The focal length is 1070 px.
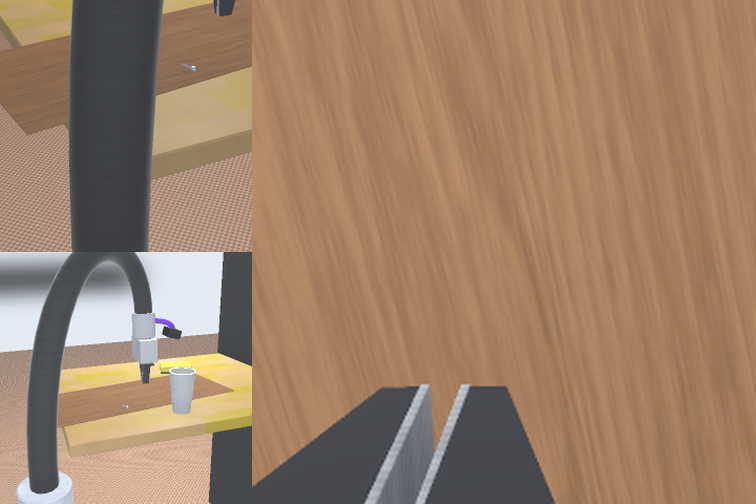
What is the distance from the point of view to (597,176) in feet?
0.59

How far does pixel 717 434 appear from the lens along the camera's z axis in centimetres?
19.2

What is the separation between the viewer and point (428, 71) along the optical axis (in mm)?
180

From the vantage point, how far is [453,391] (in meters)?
0.20
